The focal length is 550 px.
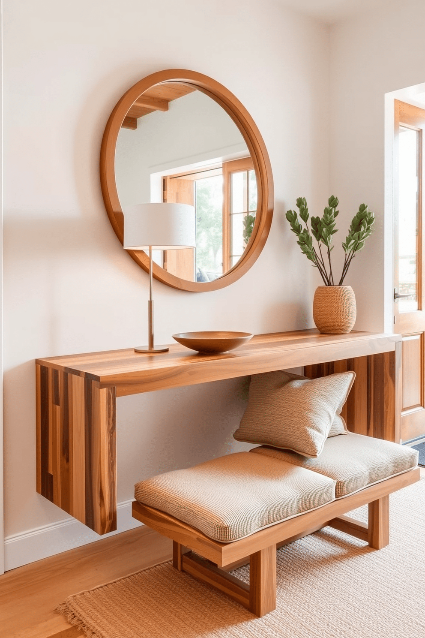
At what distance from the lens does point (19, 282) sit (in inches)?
78.9

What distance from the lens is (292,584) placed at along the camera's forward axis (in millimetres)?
1892

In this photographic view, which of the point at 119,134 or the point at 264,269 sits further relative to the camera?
the point at 264,269

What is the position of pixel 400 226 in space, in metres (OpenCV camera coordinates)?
(1.13, -0.56, 3.29)

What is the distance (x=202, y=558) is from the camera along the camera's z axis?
1.97 meters

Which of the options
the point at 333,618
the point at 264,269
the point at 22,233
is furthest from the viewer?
the point at 264,269

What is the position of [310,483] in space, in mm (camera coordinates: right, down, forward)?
(327, 548, 1825)

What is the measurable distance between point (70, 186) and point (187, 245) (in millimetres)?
517

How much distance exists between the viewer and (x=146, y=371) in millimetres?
1784

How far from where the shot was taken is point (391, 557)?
207cm

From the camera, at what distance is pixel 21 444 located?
2.02 meters

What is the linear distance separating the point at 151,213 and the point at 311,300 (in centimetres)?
141

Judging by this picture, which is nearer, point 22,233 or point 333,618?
point 333,618

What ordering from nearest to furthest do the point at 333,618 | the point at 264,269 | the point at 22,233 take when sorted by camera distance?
the point at 333,618, the point at 22,233, the point at 264,269

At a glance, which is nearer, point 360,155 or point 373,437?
point 373,437

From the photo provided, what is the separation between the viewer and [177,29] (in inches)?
96.7

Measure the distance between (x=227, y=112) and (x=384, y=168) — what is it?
94 cm

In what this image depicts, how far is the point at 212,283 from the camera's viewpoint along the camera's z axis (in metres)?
2.60

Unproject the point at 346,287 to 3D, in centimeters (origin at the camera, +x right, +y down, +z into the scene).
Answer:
(69, -16, 283)

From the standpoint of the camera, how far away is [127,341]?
234cm

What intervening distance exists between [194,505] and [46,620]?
0.60 metres

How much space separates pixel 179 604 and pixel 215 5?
255 centimetres

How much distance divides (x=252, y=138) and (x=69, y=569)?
82.2 inches
